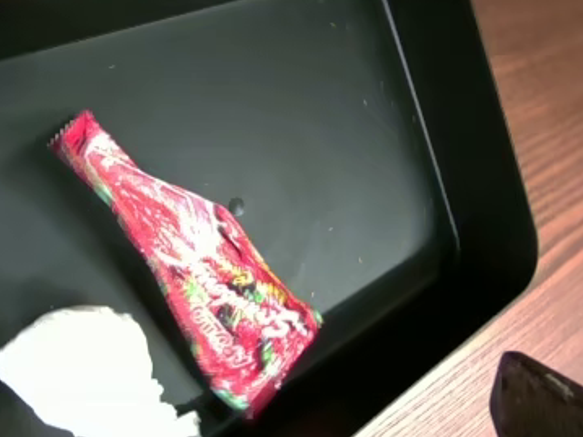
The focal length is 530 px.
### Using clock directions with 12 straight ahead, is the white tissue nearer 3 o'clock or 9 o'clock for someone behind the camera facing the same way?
9 o'clock

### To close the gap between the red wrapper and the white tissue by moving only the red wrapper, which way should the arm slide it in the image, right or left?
left

